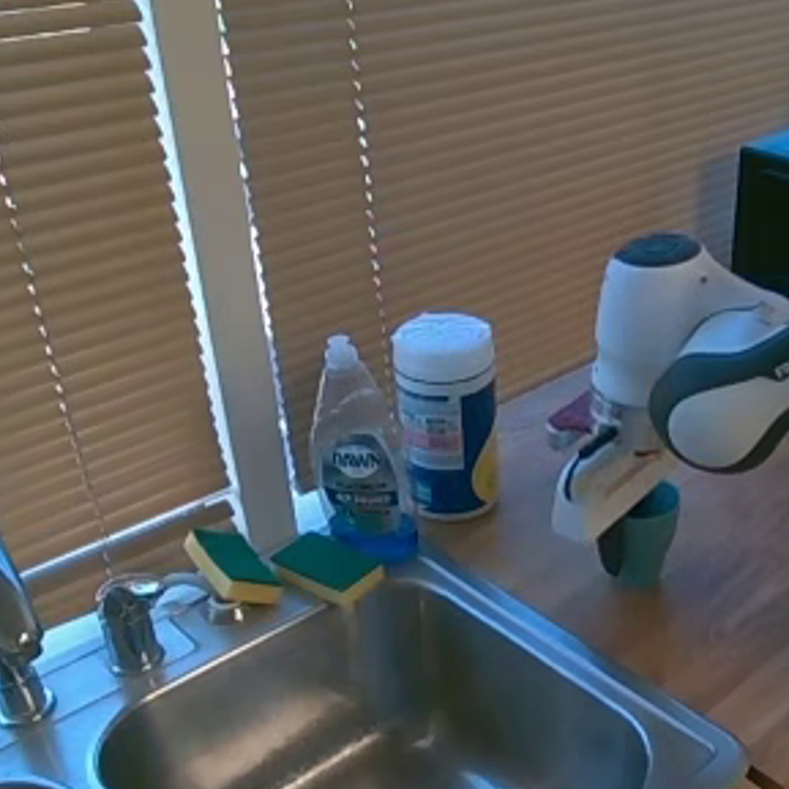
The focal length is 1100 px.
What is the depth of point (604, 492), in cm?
95.6
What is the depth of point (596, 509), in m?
0.950
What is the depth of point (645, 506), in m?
1.056
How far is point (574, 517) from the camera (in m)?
0.943
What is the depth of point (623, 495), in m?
0.985
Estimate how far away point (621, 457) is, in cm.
94.9
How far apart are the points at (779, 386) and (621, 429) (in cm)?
19.4
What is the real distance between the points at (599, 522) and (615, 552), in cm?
9.0
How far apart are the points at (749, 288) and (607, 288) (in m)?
0.113
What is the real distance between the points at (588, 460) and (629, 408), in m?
0.056
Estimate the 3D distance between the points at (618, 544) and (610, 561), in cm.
2.9
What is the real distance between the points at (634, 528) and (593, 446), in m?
0.161
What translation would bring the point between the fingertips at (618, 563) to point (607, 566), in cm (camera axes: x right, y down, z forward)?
-1.2, 0.1, -1.6
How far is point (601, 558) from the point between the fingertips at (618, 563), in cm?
2.6
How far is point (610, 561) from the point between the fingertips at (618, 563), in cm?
2.7
